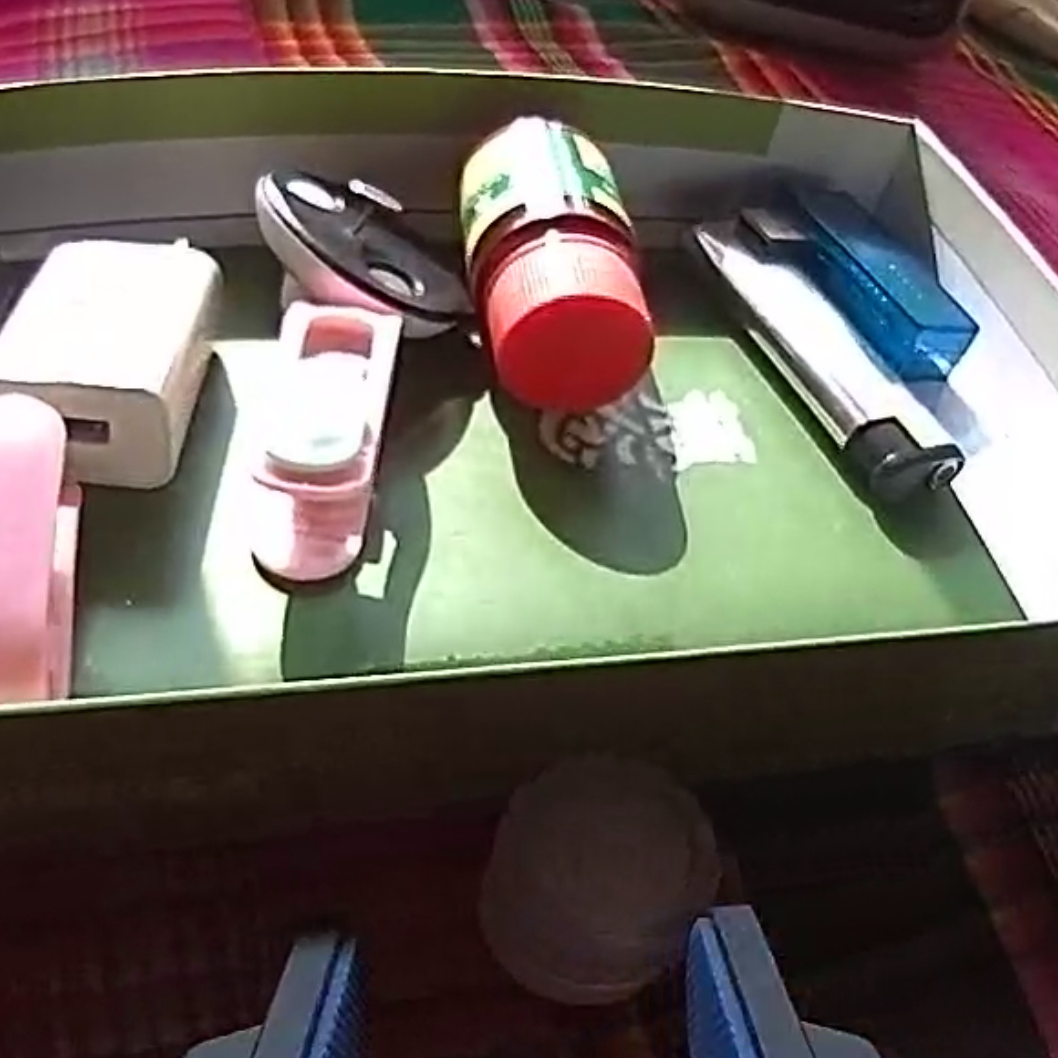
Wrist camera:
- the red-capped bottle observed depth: 18 cm.
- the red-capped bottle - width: 3 cm.
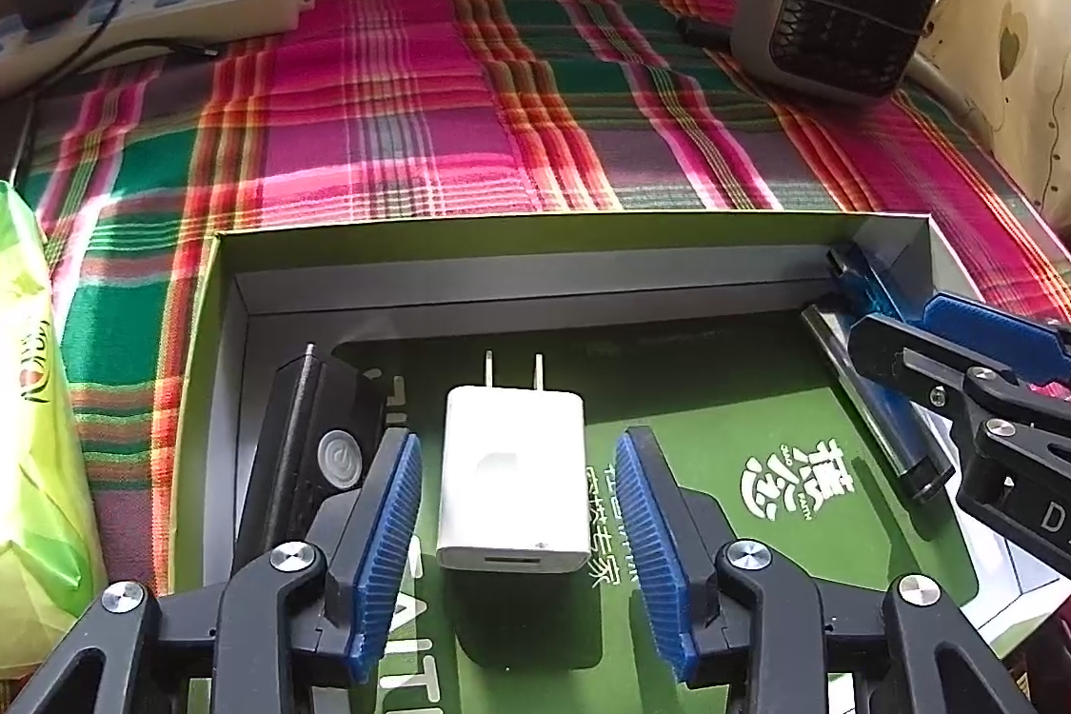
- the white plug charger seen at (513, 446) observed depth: 13 cm.
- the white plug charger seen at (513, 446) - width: 3 cm.
